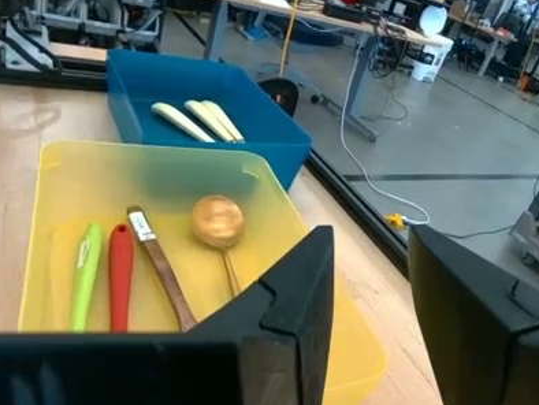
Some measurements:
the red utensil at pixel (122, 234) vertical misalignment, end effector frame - 12.0 centimetres down
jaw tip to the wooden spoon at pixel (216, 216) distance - 30.6 centimetres
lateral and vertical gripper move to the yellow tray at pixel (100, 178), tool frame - 20.3 centimetres left, 8.5 centimetres down
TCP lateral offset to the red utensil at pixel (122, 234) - 17.6 centimetres left
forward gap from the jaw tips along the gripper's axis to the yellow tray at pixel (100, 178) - 24.7 centimetres
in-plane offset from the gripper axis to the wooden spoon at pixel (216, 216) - 11.0 centimetres left, 12.5 centimetres down
